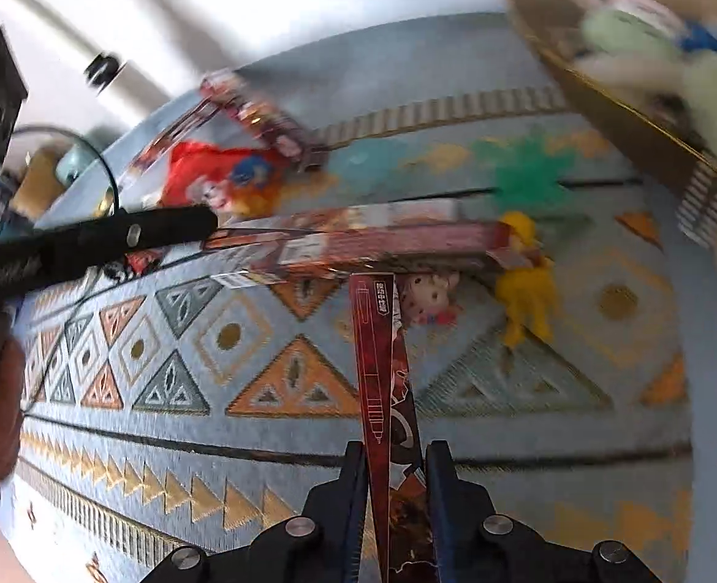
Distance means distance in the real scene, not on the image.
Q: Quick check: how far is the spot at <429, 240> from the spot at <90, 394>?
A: roughly 299mm
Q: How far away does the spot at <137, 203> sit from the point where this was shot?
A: roughly 296mm
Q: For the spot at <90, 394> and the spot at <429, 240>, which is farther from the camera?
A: the spot at <90, 394>
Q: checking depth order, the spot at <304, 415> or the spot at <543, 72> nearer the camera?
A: the spot at <304, 415>
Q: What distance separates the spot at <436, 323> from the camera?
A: roughly 159mm
